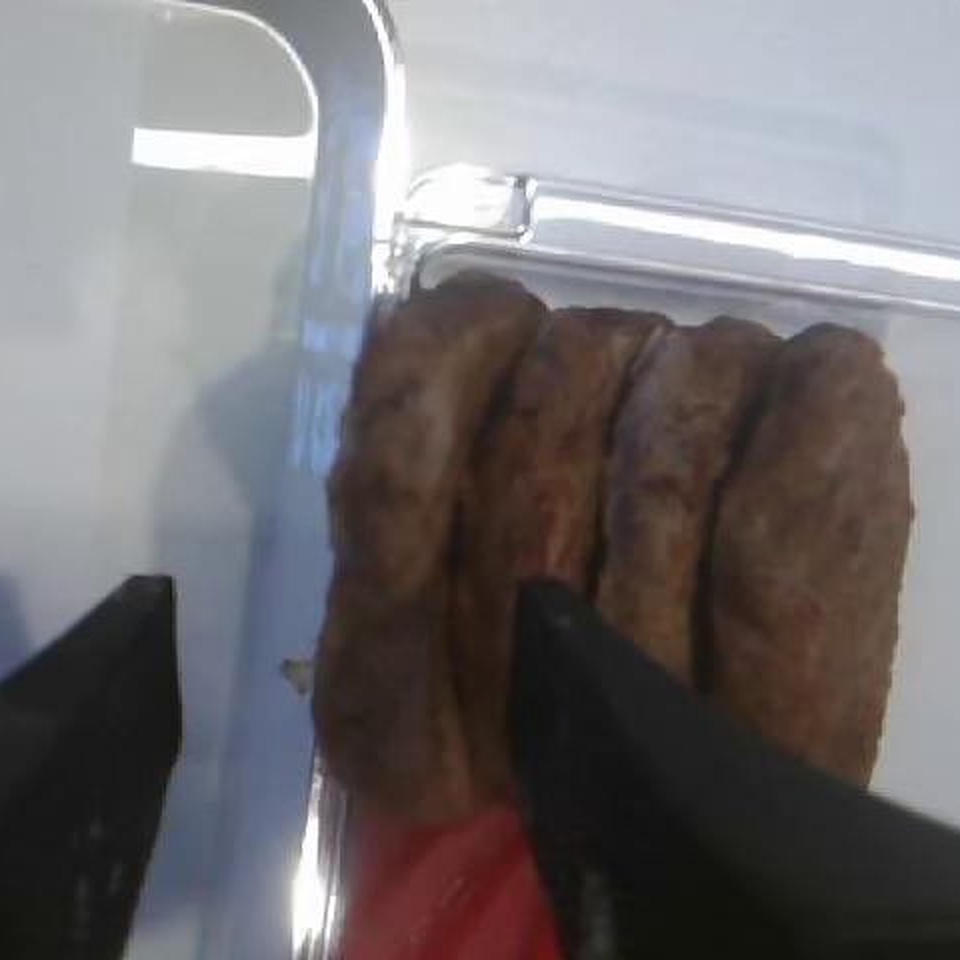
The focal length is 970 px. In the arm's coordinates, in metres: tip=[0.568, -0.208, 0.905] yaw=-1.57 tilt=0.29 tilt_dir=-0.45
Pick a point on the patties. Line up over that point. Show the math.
Patties: at (617, 551)
Where the gripper would land: (333, 615)
Gap right in the picture: about 0.042 m
Gap up in the picture: about 0.009 m
Picture right, in the arm's axes = (cos(yaw), sin(yaw)) = (cos(-1.57), sin(-1.57)) = (0.001, -1.000)
Picture up, in the arm's axes = (-sin(yaw), cos(yaw)) = (1.000, 0.001)
Move = gap right * picture right + gap up * picture up = 0.042 * (0.001, -1.000) + 0.009 * (1.000, 0.001) = (0.009, -0.042) m
Goal = tip + move = (0.568, -0.208) + (0.009, -0.042) = (0.577, -0.250) m
Length of the move = sqrt(0.009^2 + (-0.042)^2) = 0.043 m
Lined up before the move (within 0.02 m)? 0.043 >= 0.02, so no
